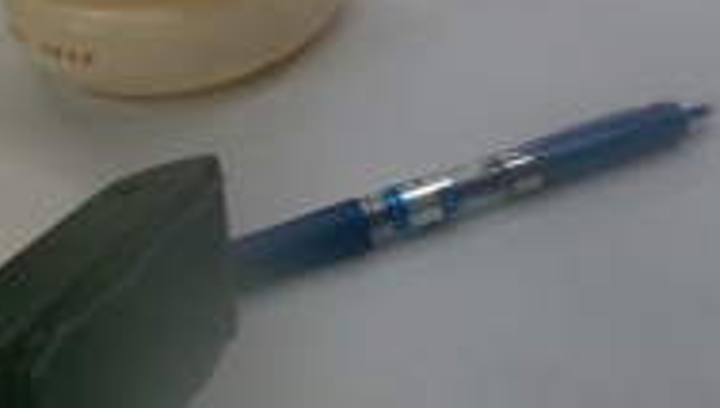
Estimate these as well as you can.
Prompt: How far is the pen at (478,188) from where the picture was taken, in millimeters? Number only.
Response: 197

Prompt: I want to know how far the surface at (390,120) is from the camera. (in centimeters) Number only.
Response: 23.4

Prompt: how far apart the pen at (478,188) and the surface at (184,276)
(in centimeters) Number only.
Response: 12.6

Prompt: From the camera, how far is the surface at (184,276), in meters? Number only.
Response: 0.080

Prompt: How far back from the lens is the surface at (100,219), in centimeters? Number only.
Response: 7.9

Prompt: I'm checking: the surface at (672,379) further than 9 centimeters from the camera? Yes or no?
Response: Yes.

